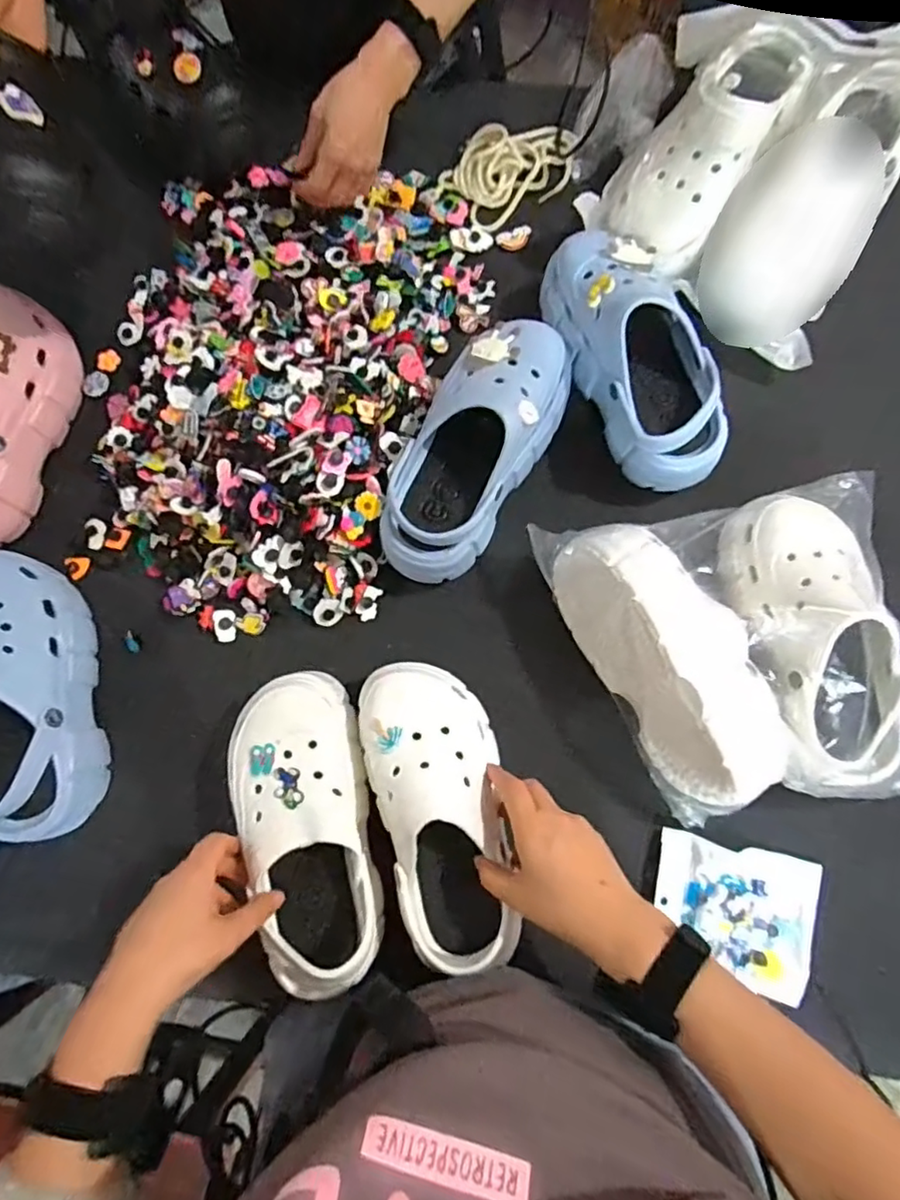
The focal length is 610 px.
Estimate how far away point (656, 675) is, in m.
0.47
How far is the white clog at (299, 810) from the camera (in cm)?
49.5
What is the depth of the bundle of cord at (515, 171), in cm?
67.0
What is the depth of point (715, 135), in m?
0.54
